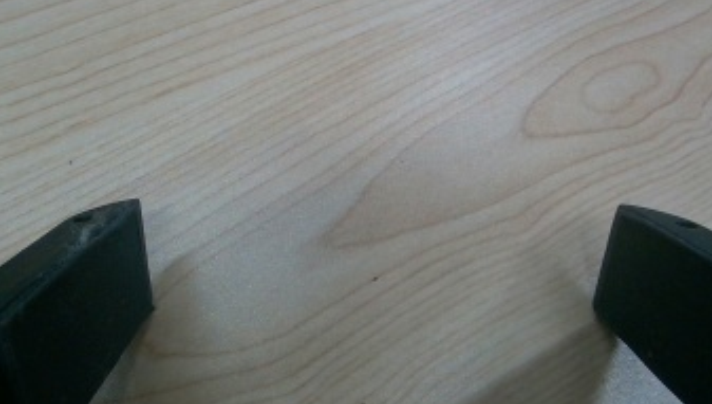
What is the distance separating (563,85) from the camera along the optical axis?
0.124 meters

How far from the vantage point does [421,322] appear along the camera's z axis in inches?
3.84

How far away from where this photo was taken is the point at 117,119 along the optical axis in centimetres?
11.4

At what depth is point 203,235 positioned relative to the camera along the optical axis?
102 millimetres

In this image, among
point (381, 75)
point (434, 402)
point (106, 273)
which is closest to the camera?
point (106, 273)

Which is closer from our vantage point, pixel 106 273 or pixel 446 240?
pixel 106 273

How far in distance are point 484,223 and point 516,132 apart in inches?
1.06

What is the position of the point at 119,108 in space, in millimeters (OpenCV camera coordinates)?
(-61, -24, 115)

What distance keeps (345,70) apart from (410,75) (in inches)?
0.69

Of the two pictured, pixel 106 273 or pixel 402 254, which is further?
pixel 402 254

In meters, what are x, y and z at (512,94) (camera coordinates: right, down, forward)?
(0.041, -0.028, 0.123)

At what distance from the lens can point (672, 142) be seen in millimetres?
119

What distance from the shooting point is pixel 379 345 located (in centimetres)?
9.5

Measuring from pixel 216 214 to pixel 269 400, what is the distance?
42mm

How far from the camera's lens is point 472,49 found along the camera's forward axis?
129 mm

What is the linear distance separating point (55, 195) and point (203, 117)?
4.0cm

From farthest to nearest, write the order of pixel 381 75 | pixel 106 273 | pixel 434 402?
pixel 381 75 > pixel 434 402 > pixel 106 273

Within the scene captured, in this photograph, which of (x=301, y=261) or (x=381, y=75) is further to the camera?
(x=381, y=75)

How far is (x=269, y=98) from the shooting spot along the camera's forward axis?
119 mm

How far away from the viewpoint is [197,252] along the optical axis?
0.101 m

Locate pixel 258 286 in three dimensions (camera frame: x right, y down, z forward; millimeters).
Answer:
(-21, 18, 98)

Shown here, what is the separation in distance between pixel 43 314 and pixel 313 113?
0.077 m

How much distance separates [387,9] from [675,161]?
85 mm
